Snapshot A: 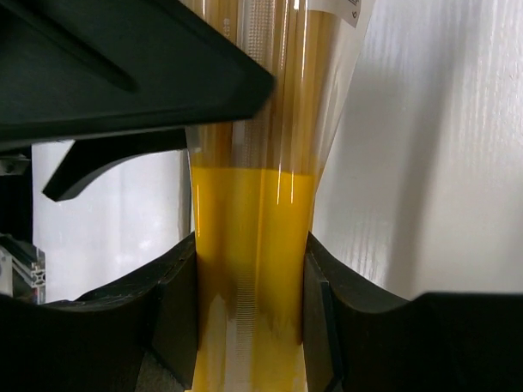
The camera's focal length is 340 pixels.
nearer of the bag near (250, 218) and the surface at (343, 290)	surface at (343, 290)
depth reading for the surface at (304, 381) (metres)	0.118
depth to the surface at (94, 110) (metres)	0.080
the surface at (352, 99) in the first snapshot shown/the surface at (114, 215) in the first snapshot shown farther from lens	surface at (114, 215) in the first snapshot shown
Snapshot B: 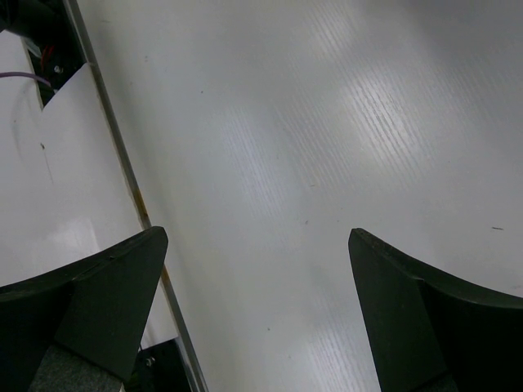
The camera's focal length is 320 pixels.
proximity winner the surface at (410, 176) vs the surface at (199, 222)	surface at (410, 176)
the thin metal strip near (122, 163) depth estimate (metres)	0.437
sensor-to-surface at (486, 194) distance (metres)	0.258
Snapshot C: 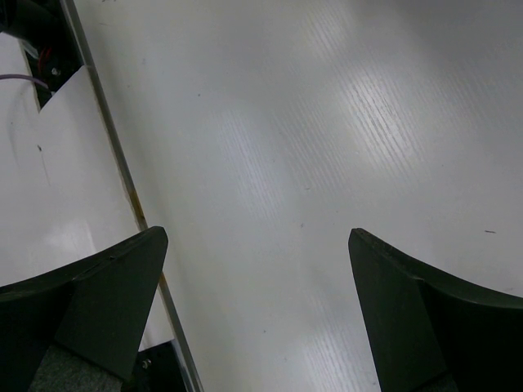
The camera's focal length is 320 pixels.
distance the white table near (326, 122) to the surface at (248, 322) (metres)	0.228
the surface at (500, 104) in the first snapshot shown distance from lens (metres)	0.173
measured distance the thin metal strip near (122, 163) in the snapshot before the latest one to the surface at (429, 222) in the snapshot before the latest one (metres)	0.381
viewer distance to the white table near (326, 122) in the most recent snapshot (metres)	0.318
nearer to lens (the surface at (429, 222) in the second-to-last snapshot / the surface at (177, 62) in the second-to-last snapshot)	surface at (429, 222) in the second-to-last snapshot
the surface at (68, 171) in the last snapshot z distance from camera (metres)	0.481
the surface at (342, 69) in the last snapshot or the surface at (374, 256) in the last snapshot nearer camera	surface at (374, 256) in the last snapshot
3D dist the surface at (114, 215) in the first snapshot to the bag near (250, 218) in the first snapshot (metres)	0.427
